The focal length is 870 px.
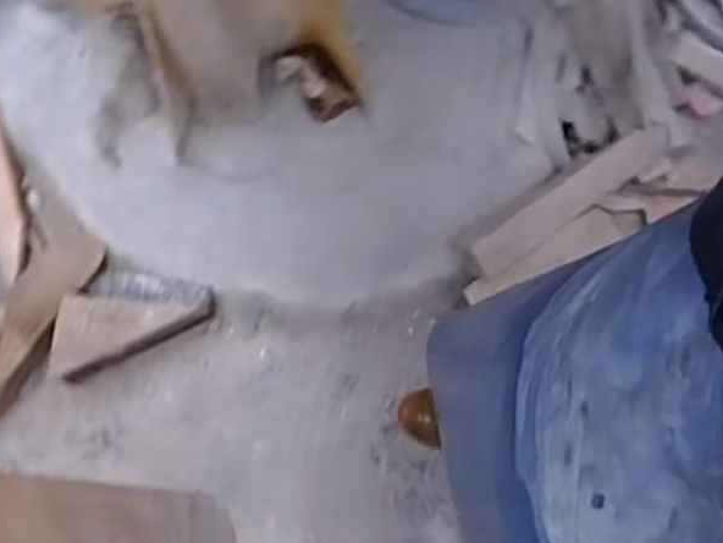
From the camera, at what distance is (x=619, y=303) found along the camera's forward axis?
380 mm

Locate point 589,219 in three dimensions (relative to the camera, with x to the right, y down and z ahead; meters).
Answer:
(0.361, -0.082, 1.374)

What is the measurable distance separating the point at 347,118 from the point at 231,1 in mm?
256

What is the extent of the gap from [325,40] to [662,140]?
55.7cm

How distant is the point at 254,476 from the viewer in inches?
53.60

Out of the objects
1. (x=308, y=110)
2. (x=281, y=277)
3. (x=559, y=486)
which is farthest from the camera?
(x=281, y=277)

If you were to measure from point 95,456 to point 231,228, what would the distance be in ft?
1.425

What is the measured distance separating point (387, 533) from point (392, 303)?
0.361m

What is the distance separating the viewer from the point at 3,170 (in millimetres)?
1562

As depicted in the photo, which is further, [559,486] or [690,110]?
[690,110]

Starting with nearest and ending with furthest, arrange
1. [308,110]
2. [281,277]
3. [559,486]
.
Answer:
[559,486], [308,110], [281,277]

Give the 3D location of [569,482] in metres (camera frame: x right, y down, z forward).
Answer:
(0.092, 0.093, 0.383)

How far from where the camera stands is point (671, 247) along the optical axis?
36.5 cm

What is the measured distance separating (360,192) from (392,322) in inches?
8.74

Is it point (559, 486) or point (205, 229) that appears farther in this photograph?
point (205, 229)

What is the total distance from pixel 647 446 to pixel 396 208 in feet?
3.511

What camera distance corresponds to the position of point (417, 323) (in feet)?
4.691

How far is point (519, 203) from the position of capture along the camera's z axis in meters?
1.364

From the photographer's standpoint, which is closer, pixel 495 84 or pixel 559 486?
pixel 559 486

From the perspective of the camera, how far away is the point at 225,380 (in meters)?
1.434

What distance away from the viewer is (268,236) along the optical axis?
141.3cm

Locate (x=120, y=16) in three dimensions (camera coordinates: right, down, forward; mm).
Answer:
(-391, -414, 1435)

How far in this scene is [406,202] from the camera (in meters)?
1.379
